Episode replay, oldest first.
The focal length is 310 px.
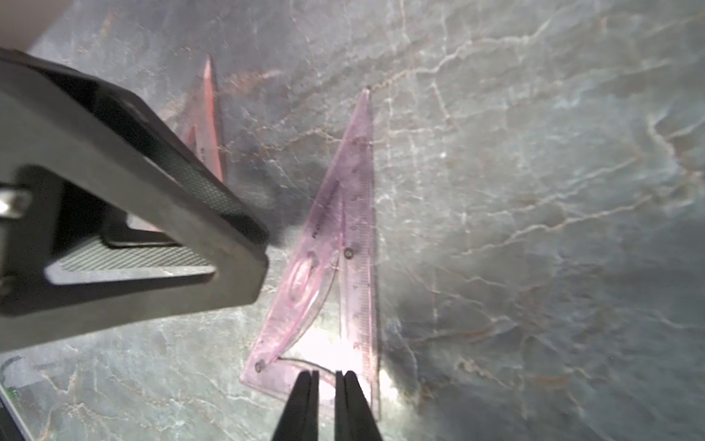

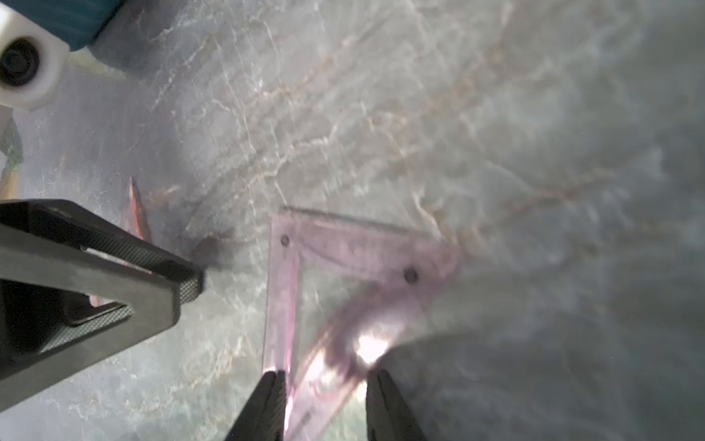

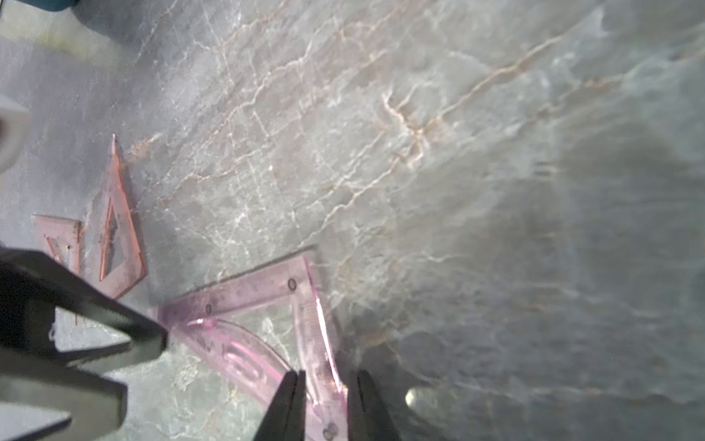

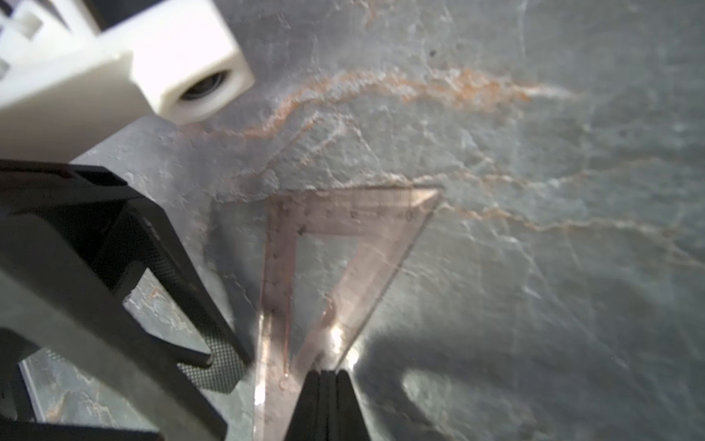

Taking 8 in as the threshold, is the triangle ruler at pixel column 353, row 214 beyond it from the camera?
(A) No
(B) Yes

A

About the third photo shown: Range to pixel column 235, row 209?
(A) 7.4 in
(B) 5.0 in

B

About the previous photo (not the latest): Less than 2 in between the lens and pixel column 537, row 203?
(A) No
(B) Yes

A

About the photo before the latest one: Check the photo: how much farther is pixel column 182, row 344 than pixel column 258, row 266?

1.0 in.

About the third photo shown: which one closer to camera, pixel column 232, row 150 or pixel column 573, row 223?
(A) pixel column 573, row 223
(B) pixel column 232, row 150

A

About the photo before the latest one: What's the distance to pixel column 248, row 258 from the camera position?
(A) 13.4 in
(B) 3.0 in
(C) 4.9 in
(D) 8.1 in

C

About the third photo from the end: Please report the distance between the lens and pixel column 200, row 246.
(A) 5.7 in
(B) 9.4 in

A

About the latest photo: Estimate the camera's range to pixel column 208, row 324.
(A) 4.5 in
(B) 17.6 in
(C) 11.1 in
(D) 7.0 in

A

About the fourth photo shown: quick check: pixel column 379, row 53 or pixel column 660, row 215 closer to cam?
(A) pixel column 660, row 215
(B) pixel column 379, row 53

A

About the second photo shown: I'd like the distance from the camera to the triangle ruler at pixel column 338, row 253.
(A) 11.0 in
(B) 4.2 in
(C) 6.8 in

B

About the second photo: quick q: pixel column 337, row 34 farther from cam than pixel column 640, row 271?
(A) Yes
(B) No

A

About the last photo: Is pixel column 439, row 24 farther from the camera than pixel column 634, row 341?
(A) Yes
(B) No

A

